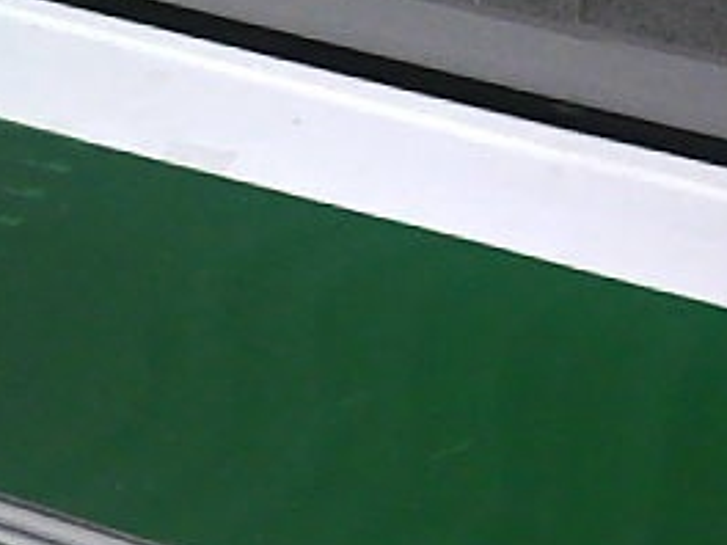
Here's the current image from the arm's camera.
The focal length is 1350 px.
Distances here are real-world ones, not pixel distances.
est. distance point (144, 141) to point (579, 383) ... 11.4 inches
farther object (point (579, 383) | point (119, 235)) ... point (119, 235)
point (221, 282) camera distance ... 17.5 inches
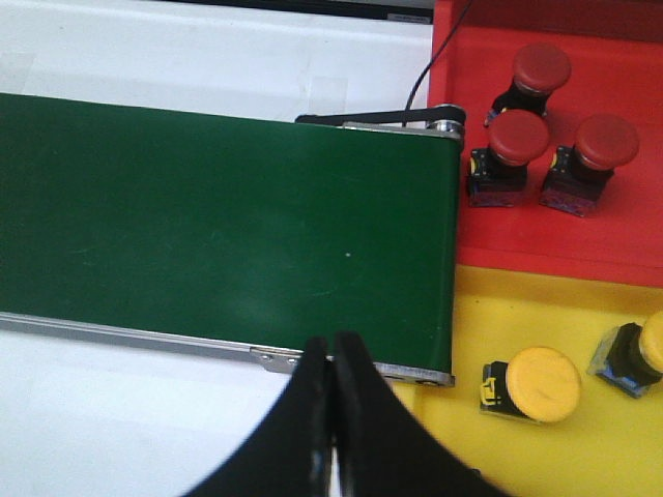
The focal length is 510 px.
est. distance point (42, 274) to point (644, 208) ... 16.2 inches
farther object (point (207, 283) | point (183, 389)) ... point (183, 389)
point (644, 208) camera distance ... 15.0 inches
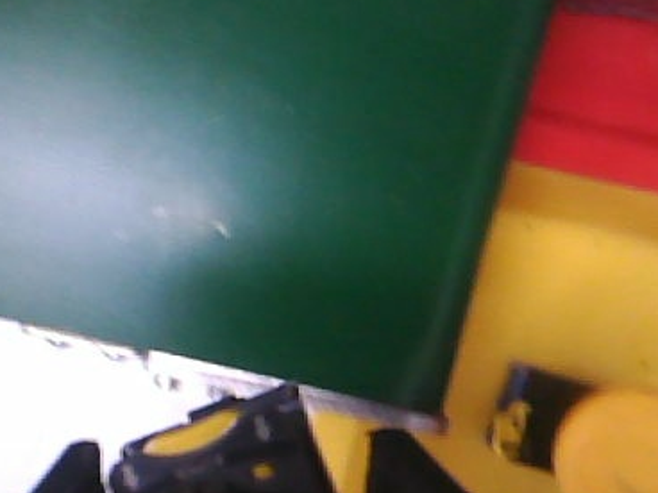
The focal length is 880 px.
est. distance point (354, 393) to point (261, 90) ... 3.2 inches
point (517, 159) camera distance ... 10.6 inches
